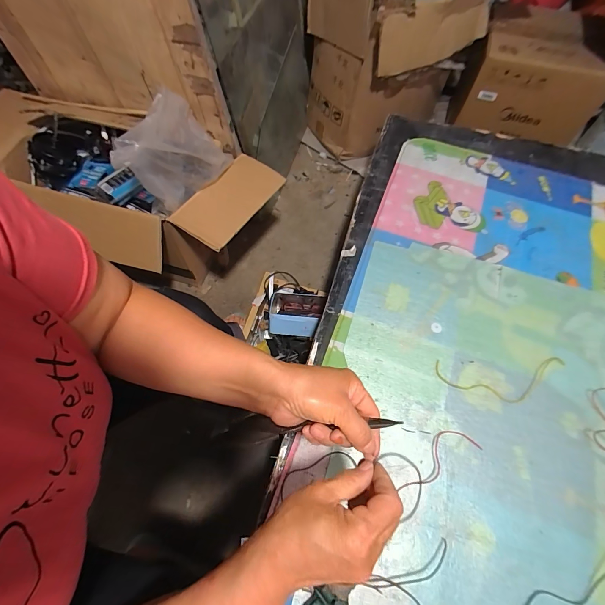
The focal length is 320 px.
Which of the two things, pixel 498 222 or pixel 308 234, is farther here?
pixel 308 234

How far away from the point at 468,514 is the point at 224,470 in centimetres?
50.5

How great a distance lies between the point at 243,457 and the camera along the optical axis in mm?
732

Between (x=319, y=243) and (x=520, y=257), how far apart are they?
1.782ft

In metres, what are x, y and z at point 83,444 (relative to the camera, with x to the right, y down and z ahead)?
(-0.182, 0.117, 0.262)

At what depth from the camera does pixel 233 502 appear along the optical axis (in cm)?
68.7

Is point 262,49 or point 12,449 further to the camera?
point 262,49

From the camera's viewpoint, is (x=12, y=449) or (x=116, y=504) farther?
(x=116, y=504)

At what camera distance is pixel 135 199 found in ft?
2.38

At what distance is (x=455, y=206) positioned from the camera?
690 millimetres

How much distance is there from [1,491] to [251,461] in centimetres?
60.1

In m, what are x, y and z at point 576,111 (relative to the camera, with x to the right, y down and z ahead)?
(0.764, -0.535, 0.884)

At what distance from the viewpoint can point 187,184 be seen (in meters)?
0.67

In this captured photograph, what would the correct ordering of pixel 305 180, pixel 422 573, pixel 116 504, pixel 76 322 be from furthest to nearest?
pixel 305 180 > pixel 116 504 > pixel 422 573 > pixel 76 322

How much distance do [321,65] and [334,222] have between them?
1.622ft

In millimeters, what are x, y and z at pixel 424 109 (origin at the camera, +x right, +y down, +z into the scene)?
(419, -663, 1088)

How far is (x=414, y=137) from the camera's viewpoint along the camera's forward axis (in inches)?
31.12

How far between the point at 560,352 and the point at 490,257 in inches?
8.17

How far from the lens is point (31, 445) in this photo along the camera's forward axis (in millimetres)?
207

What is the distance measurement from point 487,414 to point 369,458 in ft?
1.01

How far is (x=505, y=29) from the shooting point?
34.96 inches

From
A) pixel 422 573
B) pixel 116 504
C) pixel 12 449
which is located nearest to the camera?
pixel 12 449

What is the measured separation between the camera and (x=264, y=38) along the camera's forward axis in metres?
0.92
